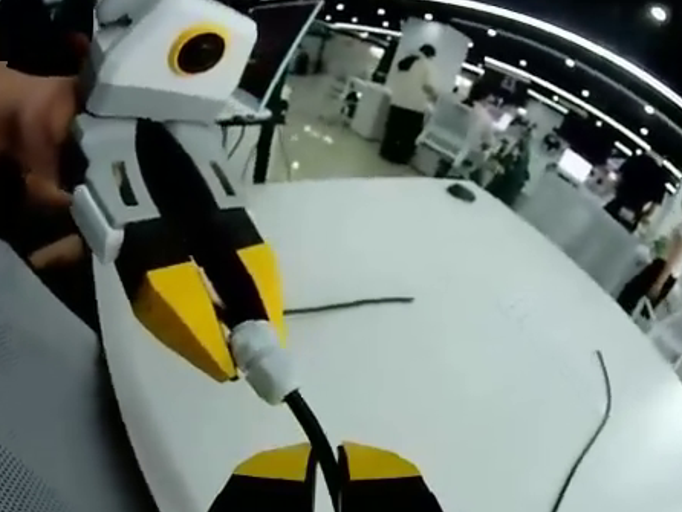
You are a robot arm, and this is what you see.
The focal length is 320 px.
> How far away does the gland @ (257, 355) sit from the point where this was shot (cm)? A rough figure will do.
11 cm
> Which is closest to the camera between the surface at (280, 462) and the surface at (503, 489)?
the surface at (280, 462)
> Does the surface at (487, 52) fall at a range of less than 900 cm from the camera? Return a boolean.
true
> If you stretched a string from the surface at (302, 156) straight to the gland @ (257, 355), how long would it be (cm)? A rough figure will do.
310 cm
